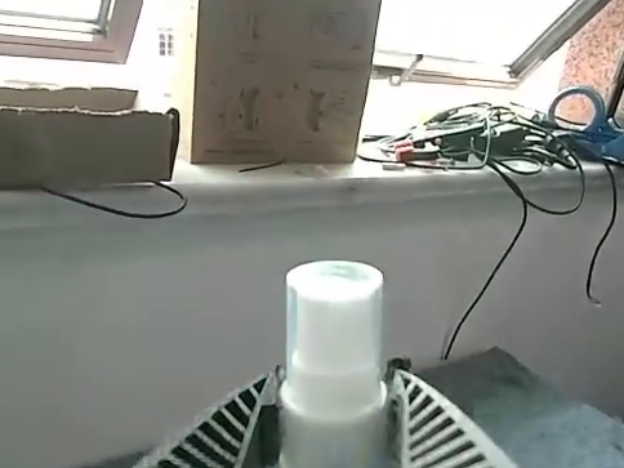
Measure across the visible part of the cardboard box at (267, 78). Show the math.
Actual span ≈ 18.5 cm
Edges: (175, 78), (368, 78)
Span in pixels = 368 - 175 = 193 px
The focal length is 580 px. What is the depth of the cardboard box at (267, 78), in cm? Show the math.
Distance = focal length · actual span / span in pixels = 580 · 18.5 / 193 = 55.6 cm
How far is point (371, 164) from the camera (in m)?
0.62
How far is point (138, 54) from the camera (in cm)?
87.9
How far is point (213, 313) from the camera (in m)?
0.56
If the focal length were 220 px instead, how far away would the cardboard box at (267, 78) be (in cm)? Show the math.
Distance = focal length · actual span / span in pixels = 220 · 18.5 / 193 = 21.1 cm
